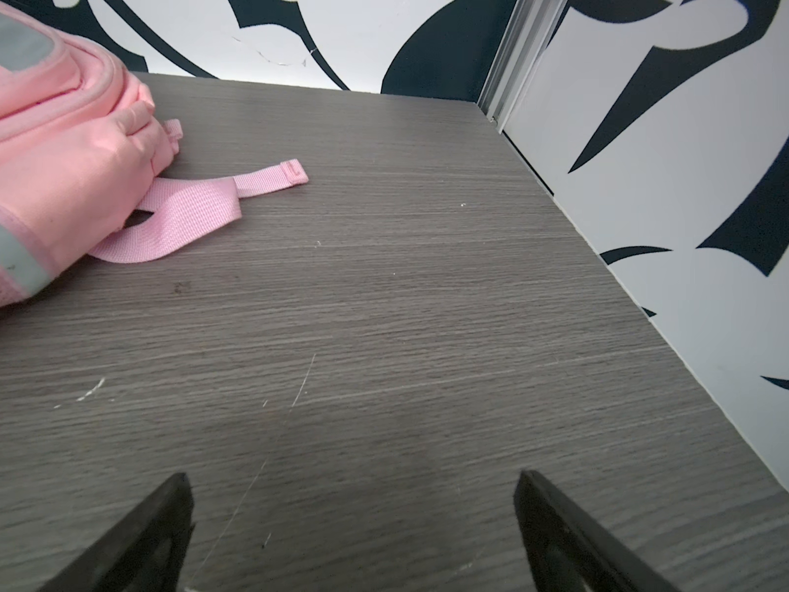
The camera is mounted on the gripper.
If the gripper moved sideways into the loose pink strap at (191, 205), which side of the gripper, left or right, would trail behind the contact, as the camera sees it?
right
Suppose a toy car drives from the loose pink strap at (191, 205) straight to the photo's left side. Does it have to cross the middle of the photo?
no
